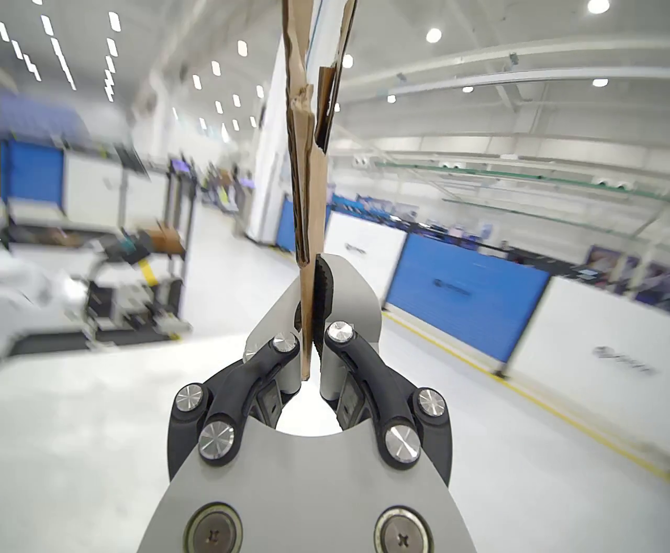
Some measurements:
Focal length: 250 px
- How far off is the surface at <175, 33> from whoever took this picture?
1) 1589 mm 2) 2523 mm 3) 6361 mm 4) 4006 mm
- 4
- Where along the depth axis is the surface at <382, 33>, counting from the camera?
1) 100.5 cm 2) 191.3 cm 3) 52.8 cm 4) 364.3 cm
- 4
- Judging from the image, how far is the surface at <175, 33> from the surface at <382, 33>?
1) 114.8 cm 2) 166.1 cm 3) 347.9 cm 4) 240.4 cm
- 3
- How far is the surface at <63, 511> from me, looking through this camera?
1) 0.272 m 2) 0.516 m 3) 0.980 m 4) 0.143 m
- 1
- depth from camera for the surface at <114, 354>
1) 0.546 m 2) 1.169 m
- 1
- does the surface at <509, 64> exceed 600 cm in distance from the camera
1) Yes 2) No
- 2
